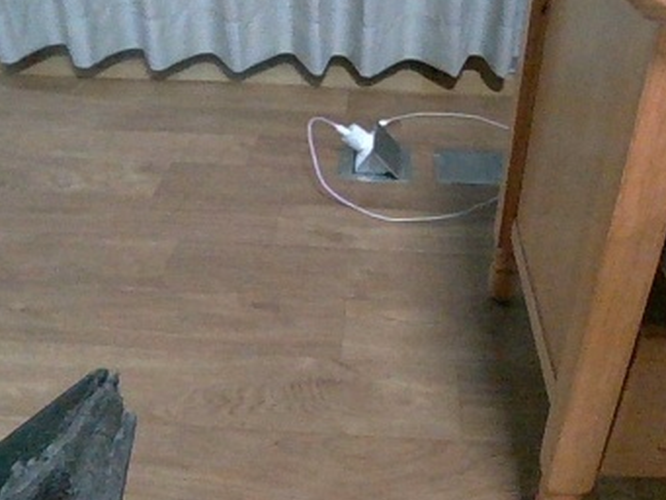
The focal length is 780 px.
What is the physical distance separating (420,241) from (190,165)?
1.373ft

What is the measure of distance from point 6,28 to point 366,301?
0.984 m

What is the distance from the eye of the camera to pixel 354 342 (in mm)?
929

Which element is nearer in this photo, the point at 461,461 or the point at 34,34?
the point at 461,461

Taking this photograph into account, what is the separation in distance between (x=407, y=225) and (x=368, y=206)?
78mm

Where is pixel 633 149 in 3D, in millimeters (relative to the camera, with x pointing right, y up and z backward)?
(173, 58, -440)

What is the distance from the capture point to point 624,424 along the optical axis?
58.0 centimetres

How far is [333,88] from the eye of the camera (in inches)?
61.64

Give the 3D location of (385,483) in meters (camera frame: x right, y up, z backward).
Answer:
(0.052, -0.227, -0.756)

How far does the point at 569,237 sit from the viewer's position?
60.4cm

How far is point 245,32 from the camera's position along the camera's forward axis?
1523 mm

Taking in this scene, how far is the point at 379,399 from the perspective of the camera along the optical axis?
0.852m

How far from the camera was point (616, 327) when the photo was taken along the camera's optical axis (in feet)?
1.706

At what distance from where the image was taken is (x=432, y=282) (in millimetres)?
1029

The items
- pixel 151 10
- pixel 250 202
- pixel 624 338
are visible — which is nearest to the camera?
pixel 624 338

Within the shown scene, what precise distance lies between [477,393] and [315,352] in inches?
7.60

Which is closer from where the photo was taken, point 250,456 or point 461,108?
point 250,456

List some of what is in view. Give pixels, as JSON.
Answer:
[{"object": "white cable", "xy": [315, 149]}]
